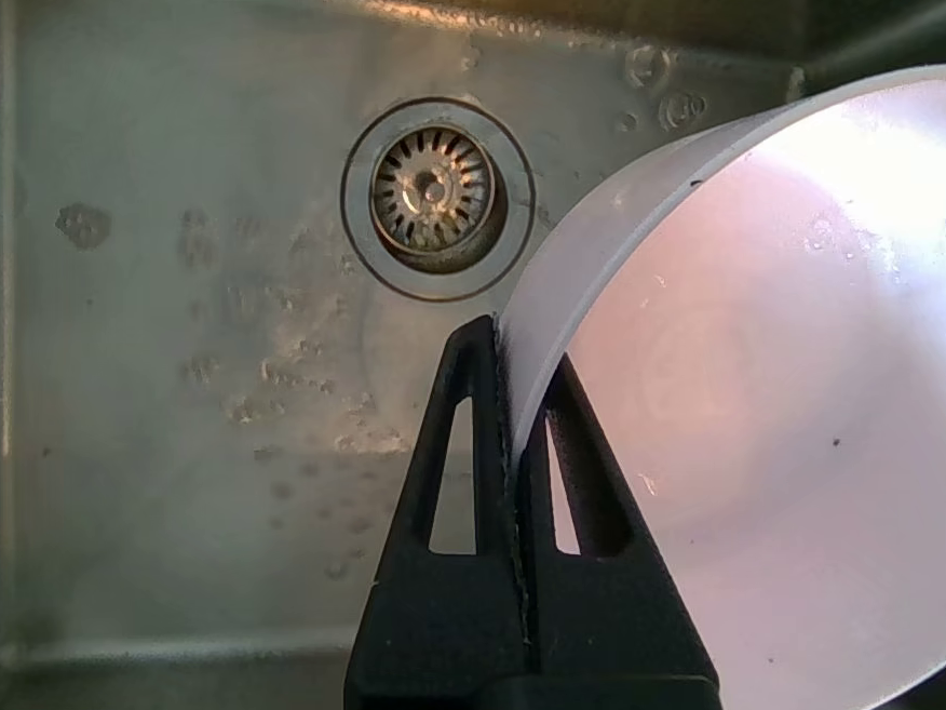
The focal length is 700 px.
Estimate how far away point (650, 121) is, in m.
0.430
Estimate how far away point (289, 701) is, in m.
0.376
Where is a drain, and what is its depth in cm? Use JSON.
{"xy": [438, 179], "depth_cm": 40.6}
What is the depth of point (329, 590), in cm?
42.0
